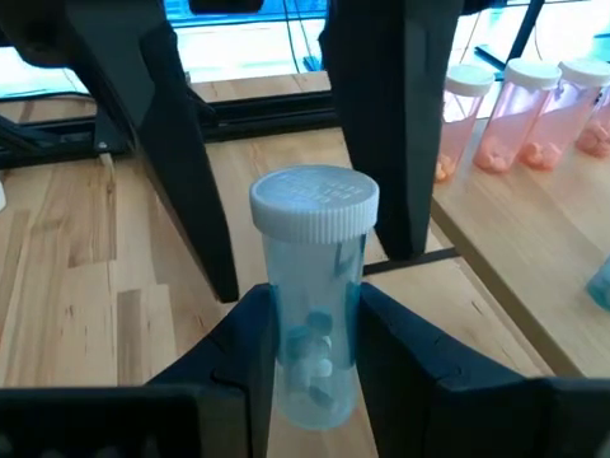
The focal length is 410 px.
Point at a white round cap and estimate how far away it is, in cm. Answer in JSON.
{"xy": [314, 201], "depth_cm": 8.5}
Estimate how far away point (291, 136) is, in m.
0.558
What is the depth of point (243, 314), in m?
0.085
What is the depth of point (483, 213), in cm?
22.3
